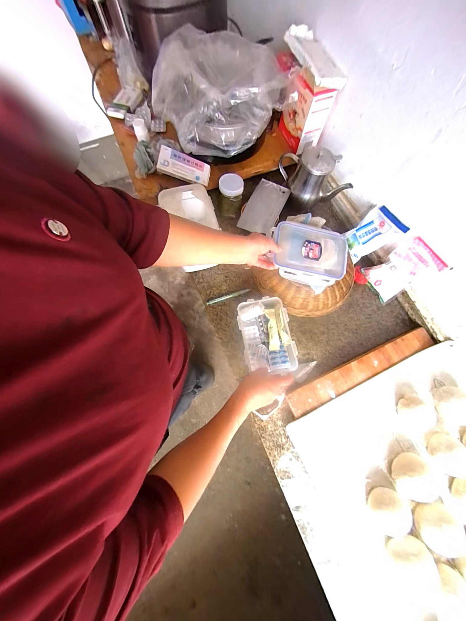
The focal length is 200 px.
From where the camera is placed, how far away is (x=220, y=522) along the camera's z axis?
3.433ft

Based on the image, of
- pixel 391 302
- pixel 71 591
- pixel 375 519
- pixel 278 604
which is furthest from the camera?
pixel 278 604

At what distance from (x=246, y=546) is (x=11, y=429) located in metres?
1.47

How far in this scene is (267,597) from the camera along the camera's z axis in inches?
38.33

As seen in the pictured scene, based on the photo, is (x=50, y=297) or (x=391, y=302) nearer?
(x=50, y=297)

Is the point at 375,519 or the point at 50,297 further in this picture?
the point at 375,519

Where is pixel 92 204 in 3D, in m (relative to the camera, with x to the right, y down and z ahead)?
(-0.148, -0.112, 0.210)

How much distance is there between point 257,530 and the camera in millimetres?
1031

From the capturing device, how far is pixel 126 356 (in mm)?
176

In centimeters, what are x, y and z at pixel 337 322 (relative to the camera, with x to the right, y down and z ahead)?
(30.1, 3.4, 57.3)

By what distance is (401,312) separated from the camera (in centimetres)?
59.1

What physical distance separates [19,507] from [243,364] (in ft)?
1.51

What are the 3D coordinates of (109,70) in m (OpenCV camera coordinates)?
(-0.447, -0.870, 0.721)

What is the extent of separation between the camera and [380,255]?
60.1 cm

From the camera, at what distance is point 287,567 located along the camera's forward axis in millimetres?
979

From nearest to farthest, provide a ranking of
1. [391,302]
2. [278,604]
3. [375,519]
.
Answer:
[375,519], [391,302], [278,604]

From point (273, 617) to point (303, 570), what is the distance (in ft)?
0.91

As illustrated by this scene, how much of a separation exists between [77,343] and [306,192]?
2.262 ft

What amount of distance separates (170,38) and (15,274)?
29.77 inches

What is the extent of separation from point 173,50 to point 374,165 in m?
0.59

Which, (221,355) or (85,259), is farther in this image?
(221,355)

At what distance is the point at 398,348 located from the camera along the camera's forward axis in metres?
0.53

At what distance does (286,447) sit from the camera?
1.578ft
